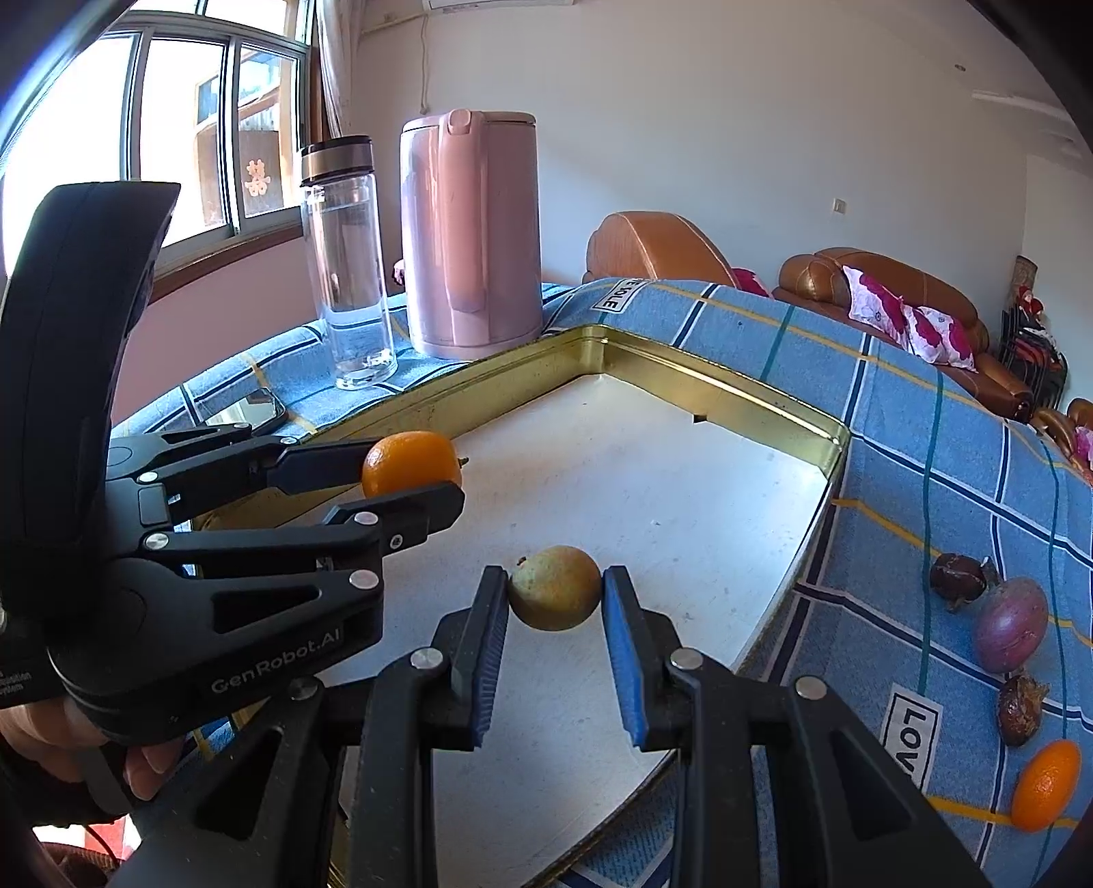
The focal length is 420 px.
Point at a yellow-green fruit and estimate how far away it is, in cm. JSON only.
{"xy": [553, 596], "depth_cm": 10.9}
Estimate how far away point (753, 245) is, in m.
2.048
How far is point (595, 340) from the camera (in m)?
0.294
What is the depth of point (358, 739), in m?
0.062
